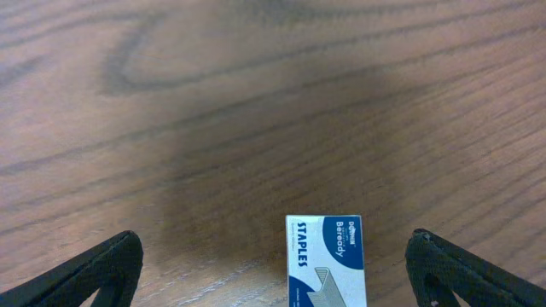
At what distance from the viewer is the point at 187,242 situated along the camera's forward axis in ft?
0.422

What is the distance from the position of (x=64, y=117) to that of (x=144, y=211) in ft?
0.227

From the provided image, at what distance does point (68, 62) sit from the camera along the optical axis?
153 mm

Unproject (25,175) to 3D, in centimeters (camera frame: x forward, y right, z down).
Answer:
(14.1, -12.6, 1.2)

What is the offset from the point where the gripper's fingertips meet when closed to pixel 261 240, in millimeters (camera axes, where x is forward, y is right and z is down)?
(32, -4, 5)

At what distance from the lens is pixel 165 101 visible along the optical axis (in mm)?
144

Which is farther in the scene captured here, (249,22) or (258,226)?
(249,22)

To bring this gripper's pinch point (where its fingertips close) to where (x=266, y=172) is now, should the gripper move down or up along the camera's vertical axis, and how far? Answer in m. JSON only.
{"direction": "up", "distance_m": 0.025}

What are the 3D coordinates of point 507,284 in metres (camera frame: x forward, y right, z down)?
(0.062, 0.054, 0.030)

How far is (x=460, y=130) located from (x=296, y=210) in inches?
3.43

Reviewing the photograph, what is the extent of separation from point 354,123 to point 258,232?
0.227ft

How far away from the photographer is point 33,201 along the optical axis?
0.452ft

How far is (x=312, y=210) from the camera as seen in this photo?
128 millimetres

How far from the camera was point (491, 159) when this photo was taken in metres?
0.127

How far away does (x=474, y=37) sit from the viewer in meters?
0.140

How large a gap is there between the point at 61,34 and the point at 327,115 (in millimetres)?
157

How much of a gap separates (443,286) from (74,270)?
0.315 ft

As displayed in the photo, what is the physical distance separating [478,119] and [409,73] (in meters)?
0.039

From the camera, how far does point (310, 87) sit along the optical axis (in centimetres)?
14.0

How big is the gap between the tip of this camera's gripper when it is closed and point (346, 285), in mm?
36

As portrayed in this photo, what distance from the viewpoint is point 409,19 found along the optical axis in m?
0.145

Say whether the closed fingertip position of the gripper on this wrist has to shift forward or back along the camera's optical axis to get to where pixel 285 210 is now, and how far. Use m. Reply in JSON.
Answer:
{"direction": "forward", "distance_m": 0.034}

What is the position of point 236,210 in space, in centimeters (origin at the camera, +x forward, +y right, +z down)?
(13.0, -1.6, 2.7)
